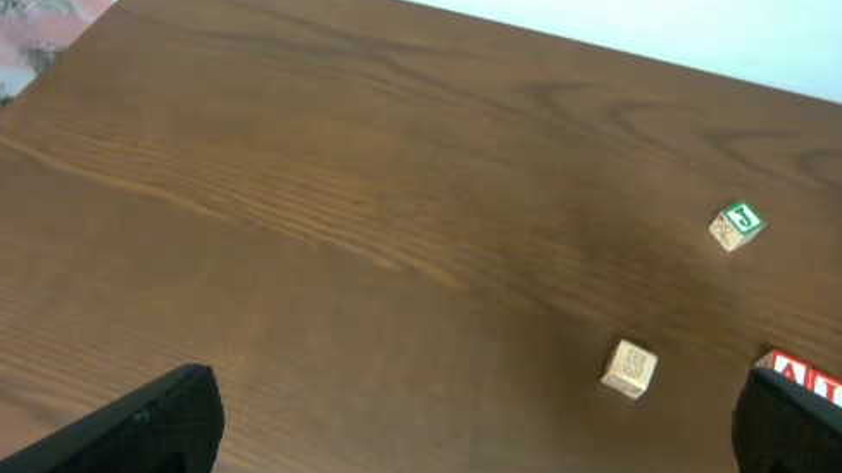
The block at (632, 361) is how far from the camera? I need it in centimetres. A rough figure will do.
=> 43
To grab the block at (632, 361), do I steer left or right?
=> right
